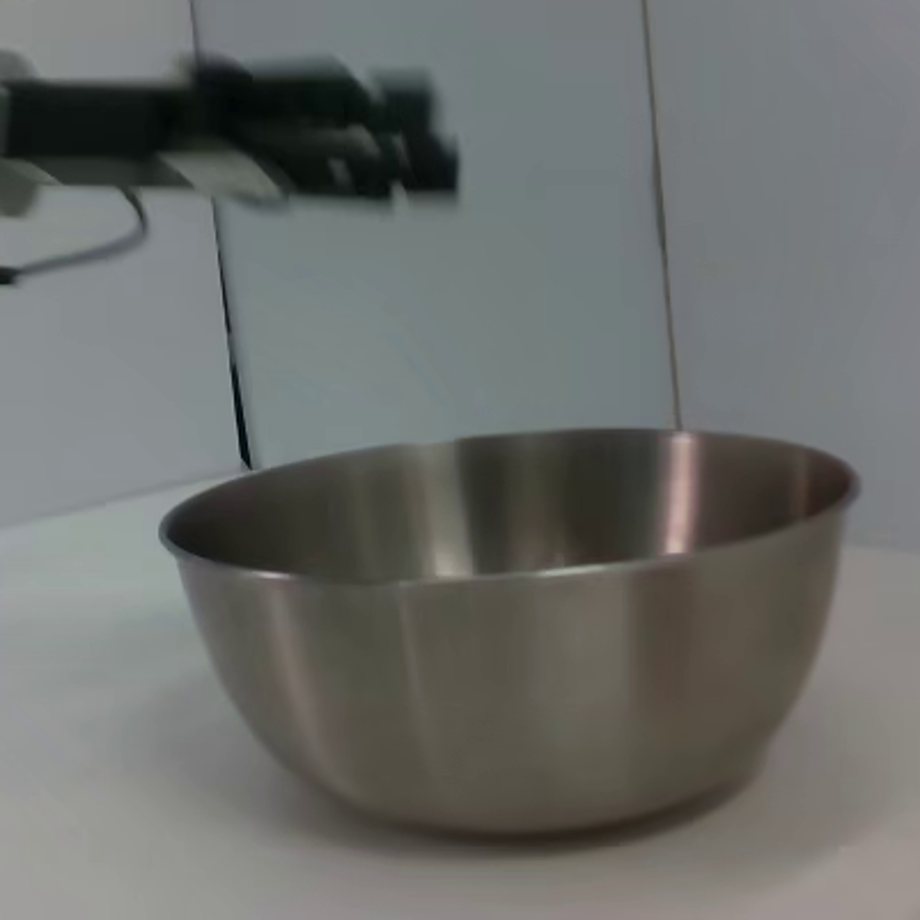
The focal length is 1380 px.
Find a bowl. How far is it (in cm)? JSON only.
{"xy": [519, 634], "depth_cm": 36.8}
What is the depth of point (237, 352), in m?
1.052
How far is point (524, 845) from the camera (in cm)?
40.8
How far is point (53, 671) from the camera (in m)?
0.615
